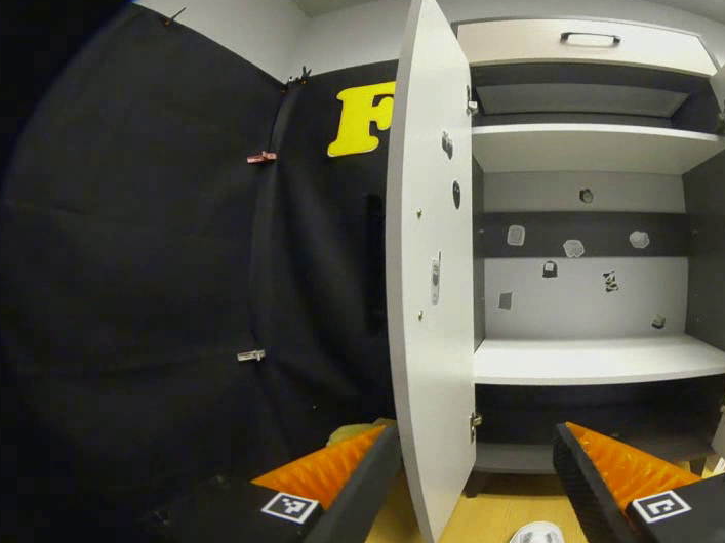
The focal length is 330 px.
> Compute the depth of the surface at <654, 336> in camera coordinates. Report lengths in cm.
Approximately 49.7 cm
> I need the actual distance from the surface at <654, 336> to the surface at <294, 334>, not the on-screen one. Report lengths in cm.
Approximately 102.6 cm
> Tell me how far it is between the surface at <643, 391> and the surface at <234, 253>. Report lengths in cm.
Approximately 120.7 cm
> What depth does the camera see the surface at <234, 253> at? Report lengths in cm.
Approximately 99.3 cm
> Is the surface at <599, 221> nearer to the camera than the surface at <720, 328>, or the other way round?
The surface at <720, 328>
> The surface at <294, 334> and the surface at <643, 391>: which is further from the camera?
The surface at <294, 334>
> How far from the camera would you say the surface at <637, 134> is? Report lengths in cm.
Approximately 35.1 cm
